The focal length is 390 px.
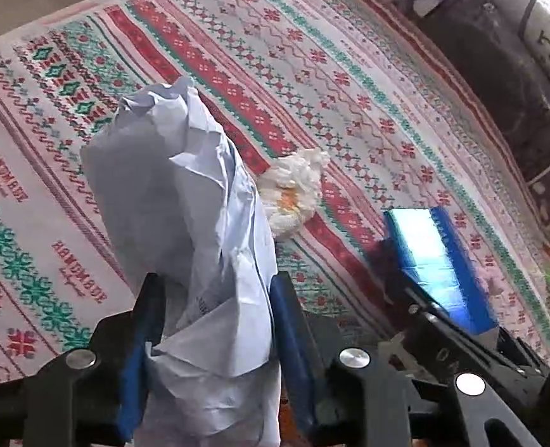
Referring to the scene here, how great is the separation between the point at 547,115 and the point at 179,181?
1.766 ft

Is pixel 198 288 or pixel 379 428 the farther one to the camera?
pixel 198 288

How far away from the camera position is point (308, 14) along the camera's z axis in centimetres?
34.3

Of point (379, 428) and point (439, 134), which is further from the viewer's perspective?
point (439, 134)

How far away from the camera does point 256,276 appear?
4.26 inches

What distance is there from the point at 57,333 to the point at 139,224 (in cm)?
10.7

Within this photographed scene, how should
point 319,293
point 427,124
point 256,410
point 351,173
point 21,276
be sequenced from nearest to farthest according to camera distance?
point 256,410
point 21,276
point 319,293
point 351,173
point 427,124

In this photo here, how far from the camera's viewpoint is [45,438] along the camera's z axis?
5.1cm

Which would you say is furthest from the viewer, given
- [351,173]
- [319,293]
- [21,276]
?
[351,173]

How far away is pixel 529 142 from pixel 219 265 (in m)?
0.517

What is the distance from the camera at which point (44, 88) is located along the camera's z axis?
0.205 m

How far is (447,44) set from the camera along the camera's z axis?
43.4 cm

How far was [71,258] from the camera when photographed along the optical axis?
186 millimetres

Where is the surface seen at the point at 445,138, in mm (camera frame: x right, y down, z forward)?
(182, -85, 377)

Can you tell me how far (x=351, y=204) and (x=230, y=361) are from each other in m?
0.214

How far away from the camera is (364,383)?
7.3cm

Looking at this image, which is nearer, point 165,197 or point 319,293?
point 165,197

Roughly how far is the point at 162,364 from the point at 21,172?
0.163 m

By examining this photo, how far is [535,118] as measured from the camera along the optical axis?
17.07 inches

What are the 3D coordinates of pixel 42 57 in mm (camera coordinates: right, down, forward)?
(-154, -110, 210)

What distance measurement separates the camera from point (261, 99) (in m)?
0.282

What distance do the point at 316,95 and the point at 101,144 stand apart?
236mm

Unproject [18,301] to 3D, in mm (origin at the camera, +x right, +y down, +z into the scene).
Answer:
(-128, 43, 165)
